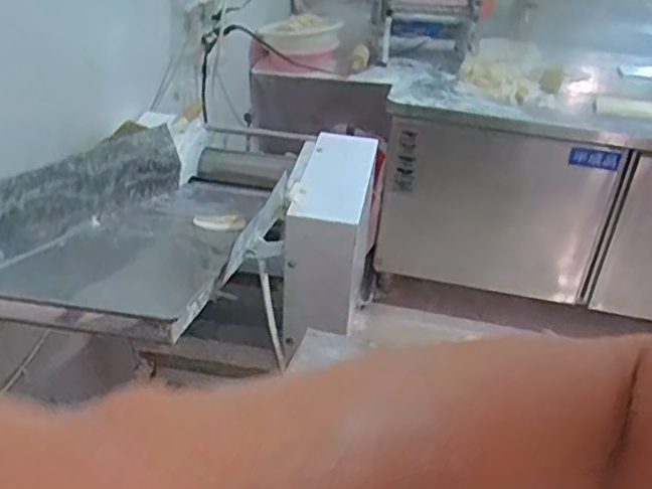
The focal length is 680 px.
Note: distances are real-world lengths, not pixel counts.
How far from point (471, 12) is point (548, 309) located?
3.842 feet

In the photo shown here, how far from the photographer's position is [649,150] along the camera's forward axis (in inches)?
89.87

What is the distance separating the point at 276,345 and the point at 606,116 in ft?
5.599

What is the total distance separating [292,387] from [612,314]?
2.734 m

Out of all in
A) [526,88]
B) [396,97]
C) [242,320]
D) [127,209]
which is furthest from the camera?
[526,88]

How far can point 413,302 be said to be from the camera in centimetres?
262.6

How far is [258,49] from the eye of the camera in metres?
2.240

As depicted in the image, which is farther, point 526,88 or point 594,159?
point 526,88

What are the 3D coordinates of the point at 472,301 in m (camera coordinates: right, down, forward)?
(0.578, 0.224, 2.691)

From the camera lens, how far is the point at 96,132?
1417mm

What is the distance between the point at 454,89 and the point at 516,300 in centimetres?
91.6

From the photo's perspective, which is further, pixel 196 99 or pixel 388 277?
pixel 388 277

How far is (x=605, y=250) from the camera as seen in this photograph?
2509 mm

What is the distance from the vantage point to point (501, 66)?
2524mm

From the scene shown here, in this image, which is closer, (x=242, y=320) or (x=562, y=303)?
(x=242, y=320)

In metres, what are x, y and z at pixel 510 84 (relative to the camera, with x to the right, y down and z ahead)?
(0.674, -0.586, 2.488)

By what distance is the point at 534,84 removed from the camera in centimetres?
255.0

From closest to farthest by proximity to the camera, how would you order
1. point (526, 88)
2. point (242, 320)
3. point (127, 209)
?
point (127, 209) → point (242, 320) → point (526, 88)

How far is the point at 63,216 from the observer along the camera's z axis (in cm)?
95.3

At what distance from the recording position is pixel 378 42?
2.253 meters

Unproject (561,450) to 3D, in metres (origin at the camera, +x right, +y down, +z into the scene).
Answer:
(0.107, 0.093, 0.308)

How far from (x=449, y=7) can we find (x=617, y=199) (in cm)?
88.7

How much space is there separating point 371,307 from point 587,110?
3.457ft
